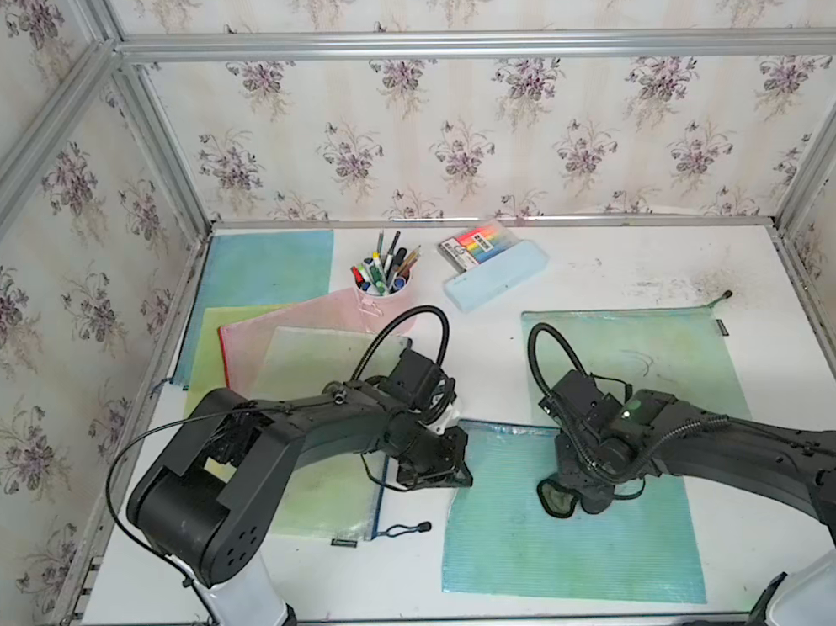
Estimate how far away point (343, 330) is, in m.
1.05
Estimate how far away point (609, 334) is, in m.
1.07
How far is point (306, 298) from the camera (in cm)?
111.4
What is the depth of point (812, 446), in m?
0.50
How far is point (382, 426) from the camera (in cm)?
67.8
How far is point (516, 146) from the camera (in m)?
1.17
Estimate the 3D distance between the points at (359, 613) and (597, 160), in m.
0.87
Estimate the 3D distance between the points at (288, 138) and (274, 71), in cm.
13.3
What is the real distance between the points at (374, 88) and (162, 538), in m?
0.79
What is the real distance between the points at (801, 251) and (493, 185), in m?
0.64
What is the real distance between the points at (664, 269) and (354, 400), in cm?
72.0
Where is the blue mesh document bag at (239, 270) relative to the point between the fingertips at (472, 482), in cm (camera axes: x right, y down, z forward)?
-44.2, -31.2, 26.9
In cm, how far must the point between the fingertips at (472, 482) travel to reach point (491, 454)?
5.0
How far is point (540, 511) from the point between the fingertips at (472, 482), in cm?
10.5
